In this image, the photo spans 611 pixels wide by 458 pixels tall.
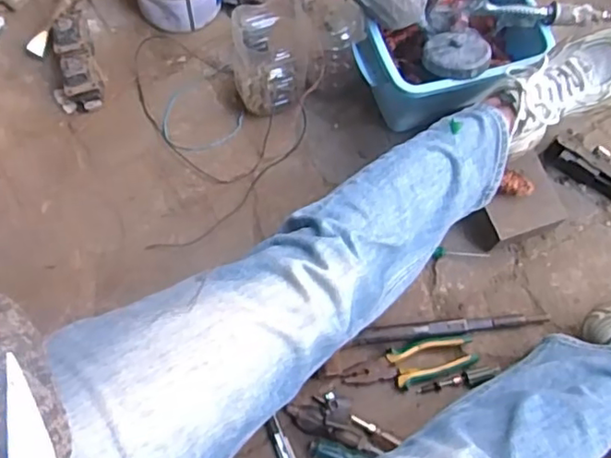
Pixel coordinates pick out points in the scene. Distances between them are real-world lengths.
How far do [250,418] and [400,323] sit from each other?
382 millimetres

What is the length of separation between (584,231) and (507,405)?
370 mm

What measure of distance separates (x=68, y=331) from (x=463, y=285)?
22.70 inches

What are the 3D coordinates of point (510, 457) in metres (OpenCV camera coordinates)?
(0.199, 0.221, 0.585)

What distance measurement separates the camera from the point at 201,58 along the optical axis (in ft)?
3.434

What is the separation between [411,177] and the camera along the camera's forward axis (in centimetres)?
72.0

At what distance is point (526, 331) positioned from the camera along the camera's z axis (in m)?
0.863

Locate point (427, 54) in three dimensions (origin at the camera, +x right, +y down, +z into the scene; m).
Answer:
(0.176, -0.251, 0.873)

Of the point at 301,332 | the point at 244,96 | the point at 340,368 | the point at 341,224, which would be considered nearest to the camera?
the point at 301,332

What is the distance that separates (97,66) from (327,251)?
2.052 feet

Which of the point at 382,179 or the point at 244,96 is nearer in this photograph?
the point at 382,179

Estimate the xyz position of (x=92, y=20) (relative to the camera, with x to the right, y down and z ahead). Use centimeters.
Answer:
(-37.7, -36.8, 107.1)

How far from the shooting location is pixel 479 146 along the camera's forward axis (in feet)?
2.541

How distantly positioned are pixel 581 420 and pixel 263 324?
370mm

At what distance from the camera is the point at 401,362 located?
2.774 ft

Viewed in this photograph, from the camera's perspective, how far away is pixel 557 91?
77.3 cm

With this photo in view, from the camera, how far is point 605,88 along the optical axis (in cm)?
75.7

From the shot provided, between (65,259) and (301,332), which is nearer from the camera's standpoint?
(301,332)

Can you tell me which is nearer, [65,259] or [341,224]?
[341,224]

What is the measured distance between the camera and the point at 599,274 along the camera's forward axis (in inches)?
35.45

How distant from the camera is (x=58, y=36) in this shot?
3.351ft

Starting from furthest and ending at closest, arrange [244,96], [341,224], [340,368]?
1. [244,96]
2. [340,368]
3. [341,224]

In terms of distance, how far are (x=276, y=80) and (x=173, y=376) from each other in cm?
58.8
